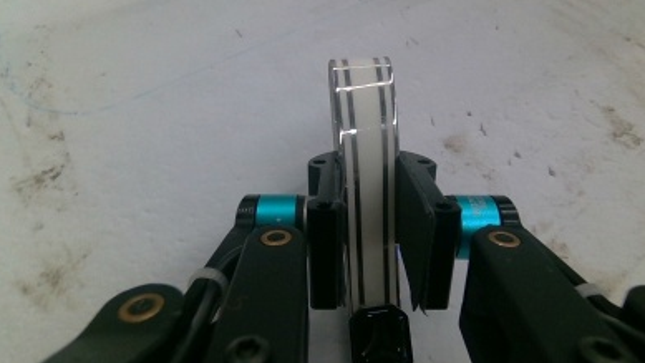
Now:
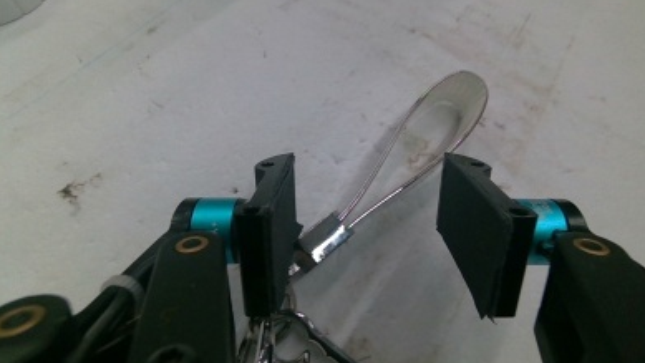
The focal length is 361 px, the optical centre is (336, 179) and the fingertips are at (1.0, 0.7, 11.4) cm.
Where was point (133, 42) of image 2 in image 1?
out of view
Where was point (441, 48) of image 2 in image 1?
out of view
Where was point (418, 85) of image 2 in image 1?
[628, 81]
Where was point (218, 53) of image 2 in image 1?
[461, 18]
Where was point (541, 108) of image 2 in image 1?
out of view
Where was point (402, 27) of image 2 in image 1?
[618, 34]
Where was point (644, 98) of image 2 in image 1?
out of view
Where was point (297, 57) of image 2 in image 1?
[524, 35]
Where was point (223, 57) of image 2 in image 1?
[464, 21]
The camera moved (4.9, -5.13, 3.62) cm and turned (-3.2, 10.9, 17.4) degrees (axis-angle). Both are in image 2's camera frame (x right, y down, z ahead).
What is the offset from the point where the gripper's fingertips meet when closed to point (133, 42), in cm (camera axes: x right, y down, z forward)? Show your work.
In image 1: out of view, so can't triangulate
Depth ~ 14.8 cm
Right of the camera = (x - centre x) * depth / focal length = (133 - 336) * 14.8 / 361 = -8.3 cm
Down from the camera = (y - centre y) * depth / focal length = (42 - 179) * 14.8 / 361 = -5.6 cm
From the fingertips = (right, down, depth) - fingertips = (-8.3, -5.6, 14.8) - (1.0, 0.7, 11.4) = (-9.3, -6.3, 3.4) cm
Between the fingers? no
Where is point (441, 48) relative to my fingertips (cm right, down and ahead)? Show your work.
In image 1: out of view, so can't triangulate
Depth ~ 16.2 cm
Right of the camera = (x - centre x) * depth / focal length = (441 - 336) * 16.2 / 361 = 4.7 cm
Down from the camera = (y - centre y) * depth / focal length = (48 - 179) * 16.2 / 361 = -5.9 cm
From the fingertips = (right, down, depth) - fingertips = (4.7, -5.9, 16.2) - (1.0, 0.7, 11.4) = (3.7, -6.6, 4.8) cm
Between the fingers? no
